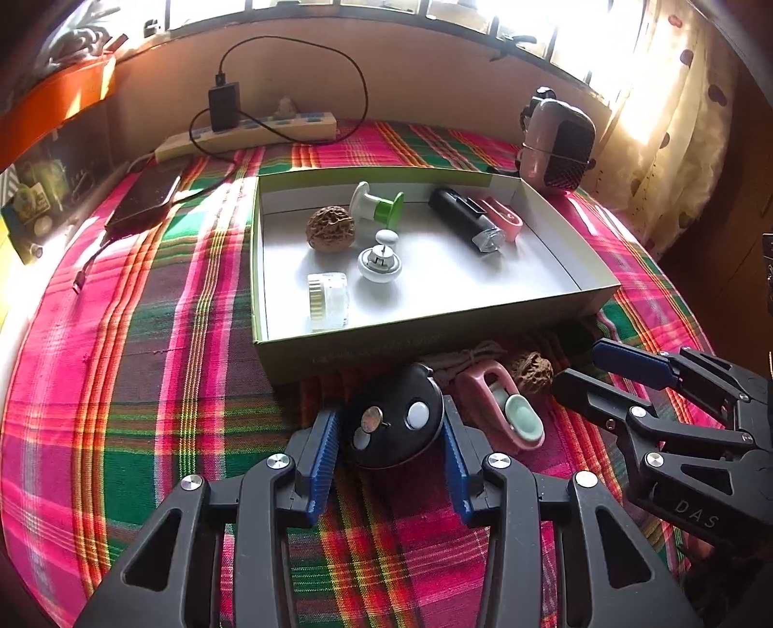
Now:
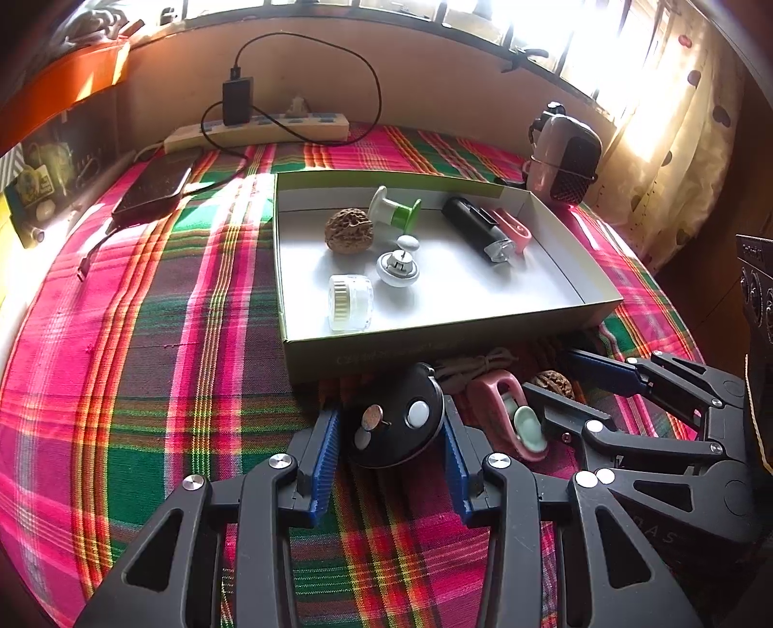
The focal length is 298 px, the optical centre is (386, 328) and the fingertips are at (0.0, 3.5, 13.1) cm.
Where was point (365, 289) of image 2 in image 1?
[341, 286]
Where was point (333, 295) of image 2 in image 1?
[309, 294]
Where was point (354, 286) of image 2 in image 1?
[330, 284]
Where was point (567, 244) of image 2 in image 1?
[561, 230]
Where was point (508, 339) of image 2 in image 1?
[498, 330]
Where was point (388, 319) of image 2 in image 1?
[369, 315]
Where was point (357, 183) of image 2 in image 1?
[340, 181]
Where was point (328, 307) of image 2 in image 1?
[309, 307]
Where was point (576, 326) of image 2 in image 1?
[571, 315]
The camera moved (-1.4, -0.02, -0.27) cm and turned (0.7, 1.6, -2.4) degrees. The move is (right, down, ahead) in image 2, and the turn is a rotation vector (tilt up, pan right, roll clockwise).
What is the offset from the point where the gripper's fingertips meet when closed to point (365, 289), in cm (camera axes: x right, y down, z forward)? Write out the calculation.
Same point in image 1: (341, 286)
Lens distortion: small
Without the rotation = (341, 286) rotated by (-0.7, -1.6, 2.4) degrees = (334, 287)
Disparity in x = 334 − 365 = -31 px
Pixels from centre = 334 − 386 = -52 px
Depth = (focal length × move right − pixels from centre × move ahead) ÷ disparity = (298 × (-1.4) − (-52) × (-0.27)) ÷ (-31) = (-417.2 − 14.04) ÷ (-31) = -431.24 ÷ (-31) = 13.9 cm
Right of the camera = (x − centre x) × depth ÷ focal length = (365 − 386) × 13.9 ÷ 298 = -1.0 cm
Down from the camera = (y − centre y) × depth ÷ focal length = (289 − 328) × 13.9 ÷ 298 = -1.8 cm
Offset = (right, down, depth) − fingertips = (-1.0, -1.8, 13.9) − (0.0, 3.5, 13.1) = (-1.0, -5.3, 0.8) cm
Between the fingers? no
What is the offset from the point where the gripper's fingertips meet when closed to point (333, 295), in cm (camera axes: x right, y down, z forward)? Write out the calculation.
Same point in image 1: (309, 294)
Lens distortion: small
Without the rotation = (309, 294) rotated by (-0.7, -1.6, 2.4) degrees = (302, 294)
Disparity in x = 302 − 333 = -31 px
Pixels from centre = 302 − 386 = -84 px
Depth = (focal length × move right − pixels from centre × move ahead) ÷ disparity = (298 × (-1.4) − (-84) × (-0.27)) ÷ (-31) = (-417.2 − 22.68) ÷ (-31) = -439.88 ÷ (-31) = 14.2 cm
Right of the camera = (x − centre x) × depth ÷ focal length = (333 − 386) × 14.2 ÷ 298 = -2.5 cm
Down from the camera = (y − centre y) × depth ÷ focal length = (295 − 328) × 14.2 ÷ 298 = -1.6 cm
Offset = (right, down, depth) − fingertips = (-2.5, -1.6, 14.2) − (0.0, 3.5, 13.1) = (-2.5, -5.1, 1.1) cm
Between the fingers? no
